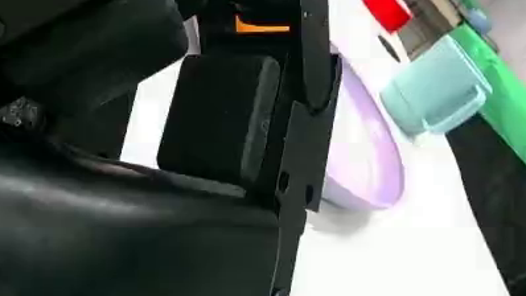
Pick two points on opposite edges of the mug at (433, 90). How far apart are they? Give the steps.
Physical span ≈ 8.4 cm
Edge pixels: (411, 62), (459, 124)
Span in pixels = √((459 - 411)² + (124 - 62)²) = 78 px
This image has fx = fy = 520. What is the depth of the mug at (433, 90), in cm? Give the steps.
Distance from the camera = focal length × physical span / span in pixels = 520 × 8.4 / 78 = 56.0 cm
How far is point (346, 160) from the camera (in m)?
0.351
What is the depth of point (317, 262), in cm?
25.3
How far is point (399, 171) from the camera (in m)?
0.352
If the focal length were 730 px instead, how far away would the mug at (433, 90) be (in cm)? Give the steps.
Distance from the camera = focal length × physical span / span in pixels = 730 × 8.4 / 78 = 78.6 cm
